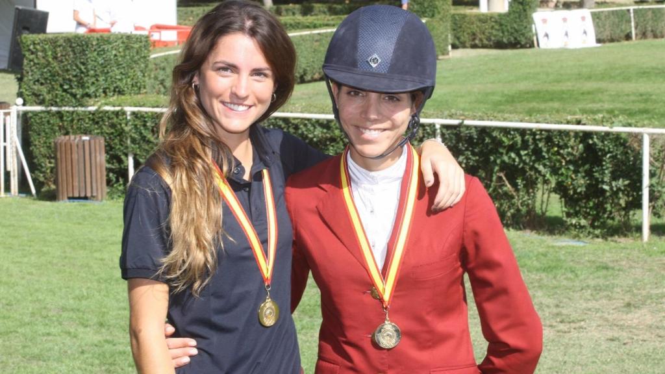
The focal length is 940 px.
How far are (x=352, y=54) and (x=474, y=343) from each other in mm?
4229

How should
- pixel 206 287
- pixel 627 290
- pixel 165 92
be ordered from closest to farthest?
1. pixel 206 287
2. pixel 627 290
3. pixel 165 92

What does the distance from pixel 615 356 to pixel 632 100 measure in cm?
1450

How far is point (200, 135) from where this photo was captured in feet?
9.53

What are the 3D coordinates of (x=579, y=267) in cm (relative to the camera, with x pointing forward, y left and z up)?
(857, -225, -73)

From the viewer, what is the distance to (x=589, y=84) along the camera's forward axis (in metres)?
22.5

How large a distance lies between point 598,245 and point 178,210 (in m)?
7.50

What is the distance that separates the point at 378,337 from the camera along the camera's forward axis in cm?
272

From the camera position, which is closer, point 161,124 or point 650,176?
point 161,124

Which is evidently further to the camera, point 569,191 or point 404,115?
point 569,191

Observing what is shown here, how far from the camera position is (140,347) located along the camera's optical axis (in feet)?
8.66

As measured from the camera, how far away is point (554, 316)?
23.7ft

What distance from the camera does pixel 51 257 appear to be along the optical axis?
919 cm

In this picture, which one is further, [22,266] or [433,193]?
[22,266]

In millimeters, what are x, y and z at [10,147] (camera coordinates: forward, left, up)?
(13008, 4465, 544)

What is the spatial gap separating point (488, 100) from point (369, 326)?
59.6 feet

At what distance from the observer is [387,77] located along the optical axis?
275cm

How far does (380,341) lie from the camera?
2.71 meters

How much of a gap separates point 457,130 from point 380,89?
7.95 m

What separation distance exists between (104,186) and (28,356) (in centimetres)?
629

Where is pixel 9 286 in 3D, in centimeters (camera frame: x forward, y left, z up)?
(815, 280, -86)

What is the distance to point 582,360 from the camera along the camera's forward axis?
245 inches

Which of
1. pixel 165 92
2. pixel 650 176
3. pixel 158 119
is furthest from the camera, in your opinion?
pixel 165 92
